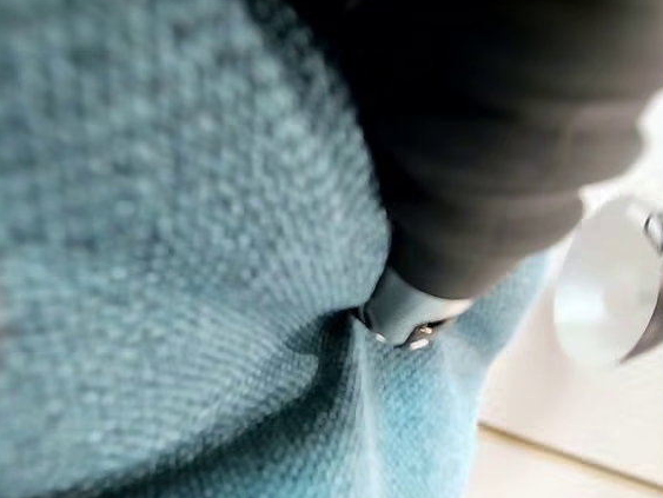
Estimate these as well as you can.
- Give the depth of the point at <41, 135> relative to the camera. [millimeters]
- Roughly 45 millimeters
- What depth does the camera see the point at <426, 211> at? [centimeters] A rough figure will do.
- Roughly 7 centimeters
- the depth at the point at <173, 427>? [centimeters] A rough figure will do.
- Roughly 6 centimeters
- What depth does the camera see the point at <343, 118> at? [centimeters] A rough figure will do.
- Roughly 6 centimeters
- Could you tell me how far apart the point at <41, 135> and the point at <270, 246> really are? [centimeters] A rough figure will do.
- Roughly 3 centimeters
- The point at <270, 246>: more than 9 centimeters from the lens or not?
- No
